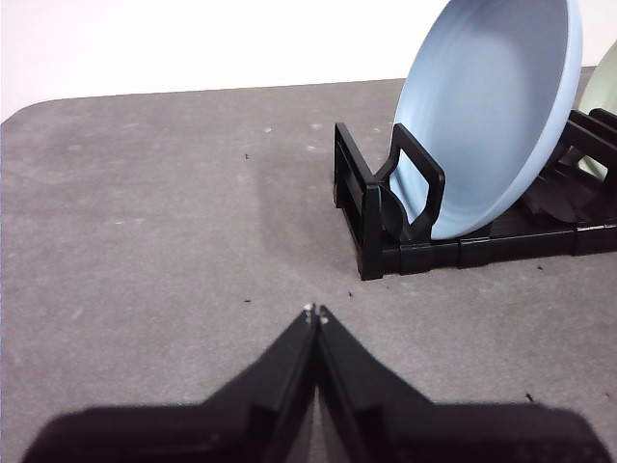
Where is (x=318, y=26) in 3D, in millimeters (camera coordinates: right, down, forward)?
(5, -335, 716)

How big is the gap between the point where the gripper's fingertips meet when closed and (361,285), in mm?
186

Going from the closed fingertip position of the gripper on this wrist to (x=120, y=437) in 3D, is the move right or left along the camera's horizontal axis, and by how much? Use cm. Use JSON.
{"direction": "left", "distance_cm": 2.3}

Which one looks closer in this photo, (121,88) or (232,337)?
(232,337)

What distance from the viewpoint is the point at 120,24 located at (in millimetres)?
671

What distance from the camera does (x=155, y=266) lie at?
33.8 cm

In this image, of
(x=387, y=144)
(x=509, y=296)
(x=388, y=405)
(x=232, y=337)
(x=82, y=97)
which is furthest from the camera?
(x=82, y=97)

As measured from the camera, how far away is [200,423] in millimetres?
54

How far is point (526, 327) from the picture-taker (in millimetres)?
279

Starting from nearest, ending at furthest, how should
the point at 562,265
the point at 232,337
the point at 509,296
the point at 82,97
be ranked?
the point at 232,337 < the point at 509,296 < the point at 562,265 < the point at 82,97

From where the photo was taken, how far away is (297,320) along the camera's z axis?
0.118m

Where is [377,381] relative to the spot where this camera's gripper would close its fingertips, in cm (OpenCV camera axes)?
(1.2, 0.2, -4.7)

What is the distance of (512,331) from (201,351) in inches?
7.63

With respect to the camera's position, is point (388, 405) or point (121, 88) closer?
point (388, 405)

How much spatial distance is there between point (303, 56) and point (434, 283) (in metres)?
0.545

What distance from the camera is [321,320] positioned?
11.8cm

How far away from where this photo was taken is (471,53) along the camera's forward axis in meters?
0.356

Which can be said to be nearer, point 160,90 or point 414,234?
point 414,234

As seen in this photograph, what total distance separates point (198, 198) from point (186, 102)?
30.9 centimetres

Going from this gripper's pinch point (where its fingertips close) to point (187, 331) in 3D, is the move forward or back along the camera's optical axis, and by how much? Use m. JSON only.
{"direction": "forward", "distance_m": 0.149}

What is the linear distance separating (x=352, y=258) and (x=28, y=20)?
64.1 cm

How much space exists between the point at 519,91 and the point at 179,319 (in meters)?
0.275

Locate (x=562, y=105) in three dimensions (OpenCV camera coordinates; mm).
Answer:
(135, -69, 240)

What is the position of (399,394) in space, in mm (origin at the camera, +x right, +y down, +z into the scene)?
(15, 30, 81)

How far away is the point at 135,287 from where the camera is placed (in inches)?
12.51

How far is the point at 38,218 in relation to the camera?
0.401 m

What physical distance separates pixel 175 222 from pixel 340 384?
0.334 m
